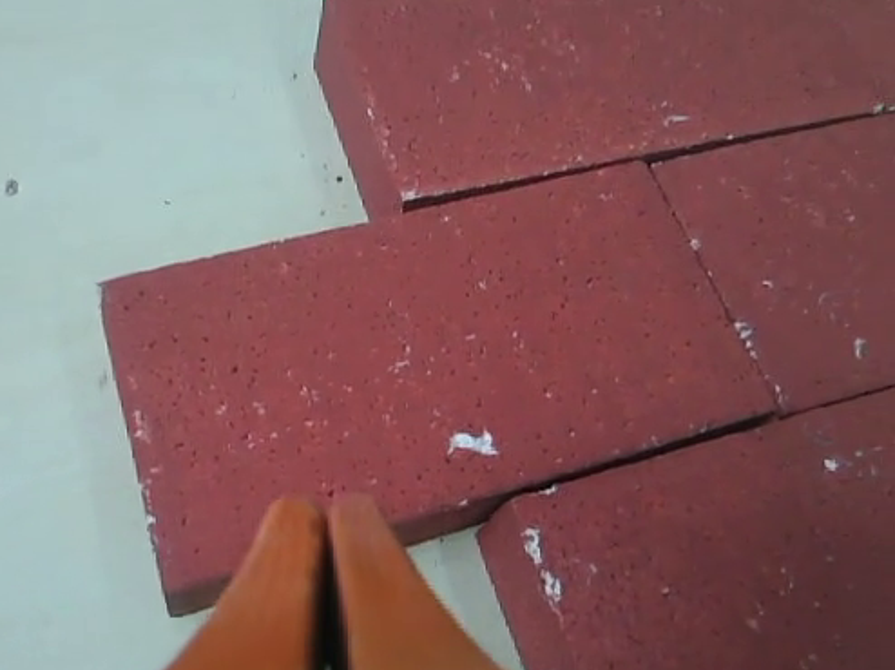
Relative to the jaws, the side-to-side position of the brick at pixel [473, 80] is 3 inches right.
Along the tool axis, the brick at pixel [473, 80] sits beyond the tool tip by 12 inches.
